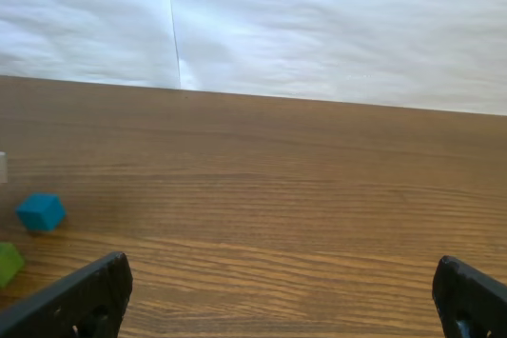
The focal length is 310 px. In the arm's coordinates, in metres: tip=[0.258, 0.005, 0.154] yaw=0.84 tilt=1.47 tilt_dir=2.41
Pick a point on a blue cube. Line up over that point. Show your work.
Blue cube: pixel (41, 210)
Going straight down, the gripper lands: below the picture
Error right in the picture ≈ -0.234 m
Error up in the picture ≈ 0.162 m
Picture right, in the arm's axes = (cos(yaw), sin(yaw)) = (cos(0.84), sin(0.84)) = (0.667, 0.745)
Picture up, in the arm's axes = (-sin(yaw), cos(yaw)) = (-0.745, 0.667)
Move = error right × picture right + error up × picture up = -0.234 × (0.667, 0.745) + 0.162 × (-0.745, 0.667) = (-0.277, -0.066) m
Goal = tip + move = (0.258, 0.005) + (-0.277, -0.066) = (-0.019, -0.061) m
Distance to move = √((-0.277)² + (-0.066)²) = 0.285 m
Lined up before moving (within 0.02 m)? 0.285 ≥ 0.02, so no
